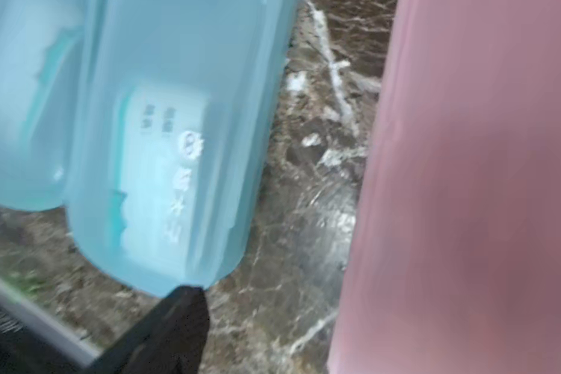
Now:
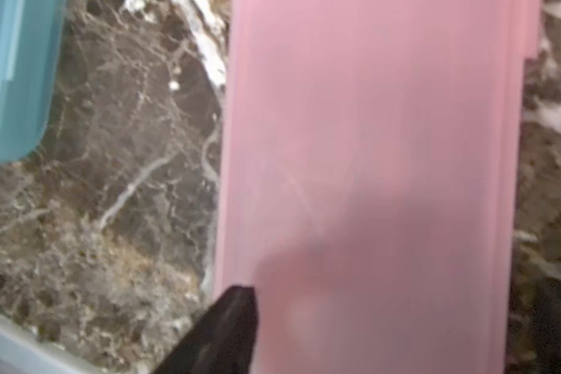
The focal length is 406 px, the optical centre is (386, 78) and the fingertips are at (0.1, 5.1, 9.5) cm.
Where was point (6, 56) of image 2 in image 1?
[229, 206]
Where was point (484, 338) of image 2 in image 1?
out of view
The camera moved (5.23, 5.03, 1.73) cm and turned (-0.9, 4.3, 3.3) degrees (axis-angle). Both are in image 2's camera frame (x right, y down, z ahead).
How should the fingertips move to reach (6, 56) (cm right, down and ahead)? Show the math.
Same point in image 1: (229, 206)
Lens distortion: small
Corrected for the turn = (229, 206) rotated by (0.9, -4.3, -3.3) degrees = (202, 213)
Parallax in x = 202 - 6 = 196 px
Pixels from centre = 202 - 386 = -184 px
Depth = (focal length * move right - pixels from centre * move ahead) / parallax = (406 * 5.23 - (-184) * 1.73) / 196 = (2123.38 - (-318.32)) / 196 = 2441.7 / 196 = 12.5 cm
Right of the camera = (x - centre x) * depth / focal length = (6 - 386) * 12.5 / 406 = -11.7 cm
Down from the camera = (y - centre y) * depth / focal length = (56 - 78) * 12.5 / 406 = -0.7 cm
From the fingertips = (right, down, depth) - fingertips = (-11.7, -0.7, 12.5) - (0.1, 5.1, 9.5) = (-11.8, -5.8, 3.0) cm
Would the fingertips close on that exact spot? no
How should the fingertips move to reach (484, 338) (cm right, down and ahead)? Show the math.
Same point in image 1: out of view, so can't triangulate
Depth ~ 10.6 cm
Right of the camera ~ 2.6 cm
Down from the camera ~ 6.3 cm
From the fingertips = (right, down, depth) - fingertips = (2.6, 6.3, 10.6) - (0.1, 5.1, 9.5) = (2.5, 1.2, 1.1) cm
Would the fingertips close on that exact spot? maybe
